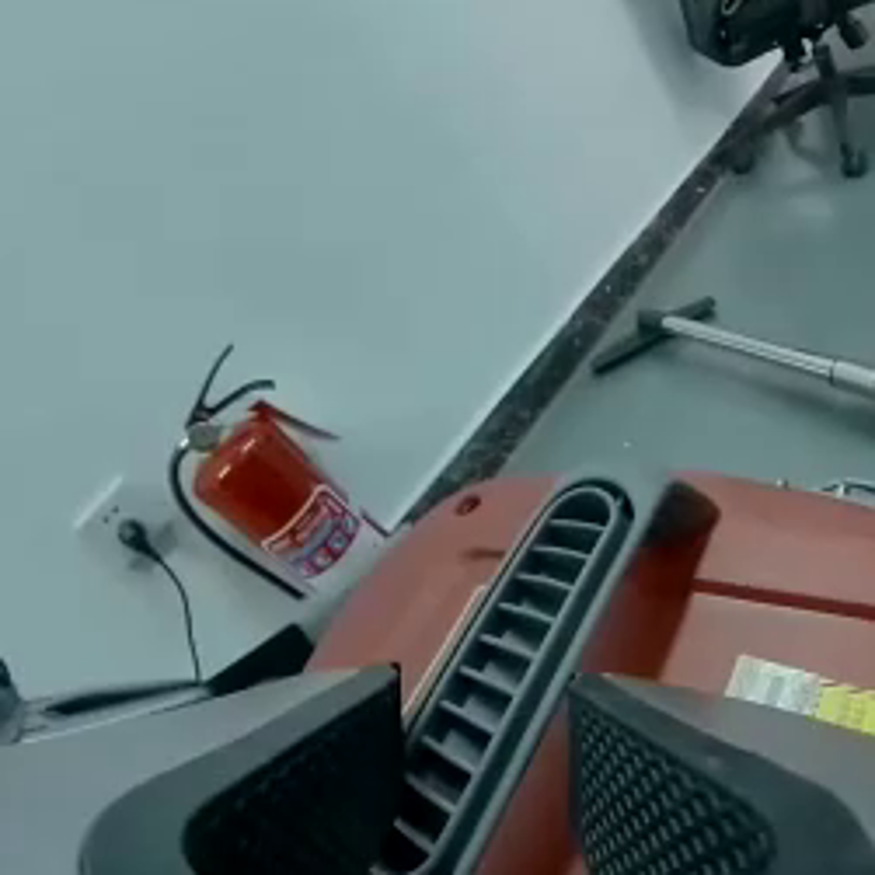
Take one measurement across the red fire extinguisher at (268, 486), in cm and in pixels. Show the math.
True size ≈ 24.7 cm
Edges: (189, 416), (348, 557)
Apparent size = √((348 - 189)² + (557 - 416)²) = 213 px
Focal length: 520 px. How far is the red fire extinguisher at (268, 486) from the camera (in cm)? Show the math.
Depth = focal length × true size / apparent size = 520 × 24.7 / 213 = 60.3 cm
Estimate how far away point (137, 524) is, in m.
0.569
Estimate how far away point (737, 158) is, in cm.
130.1
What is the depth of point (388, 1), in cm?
72.5
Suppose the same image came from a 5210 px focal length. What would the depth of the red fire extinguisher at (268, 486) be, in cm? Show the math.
Depth = focal length × true size / apparent size = 5210 × 24.7 / 213 = 604.2 cm
